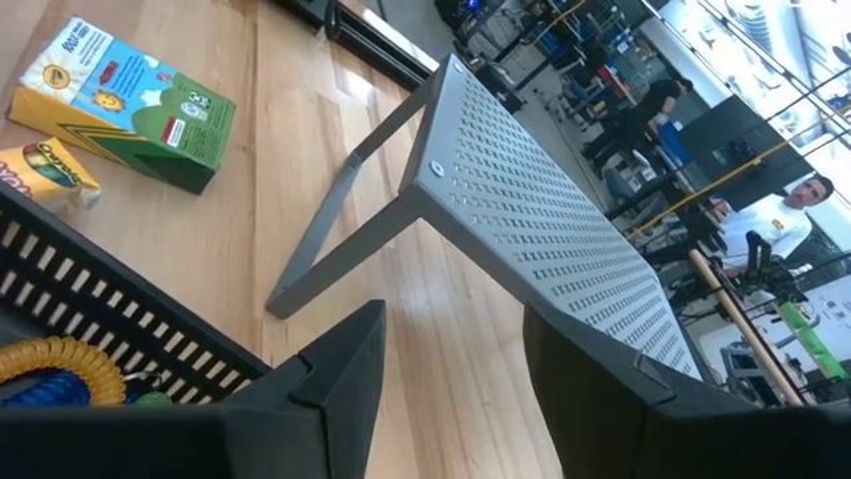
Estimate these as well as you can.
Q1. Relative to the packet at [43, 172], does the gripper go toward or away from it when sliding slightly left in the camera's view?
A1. toward

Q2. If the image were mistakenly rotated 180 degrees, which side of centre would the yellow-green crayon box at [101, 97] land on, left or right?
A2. right

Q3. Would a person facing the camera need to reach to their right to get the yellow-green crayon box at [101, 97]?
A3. yes

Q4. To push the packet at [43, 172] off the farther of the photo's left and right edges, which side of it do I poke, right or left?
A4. left

